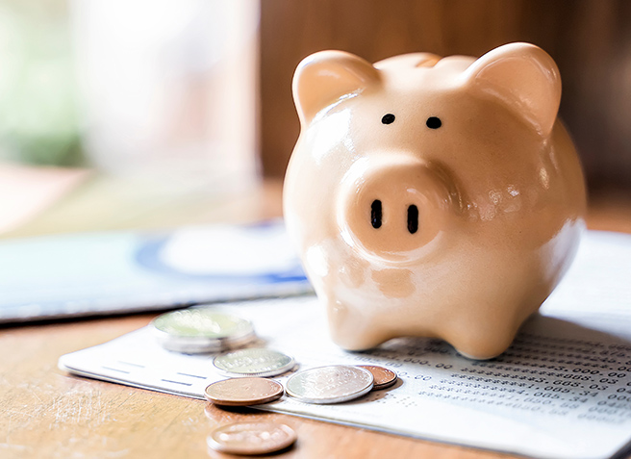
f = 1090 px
[request] To grasp the piggy bank @ (433, 193), what opening width is needed? A rough figure will do.
[reply] About 3 inches.
[request] How long is the coin @ (201, 330) in reality? A rough figure will do.
[reply] About 1 inch.
[request] distance from camera to the piggy bank @ (433, 193)? A rough figure will do.
[reply] About 10 inches.
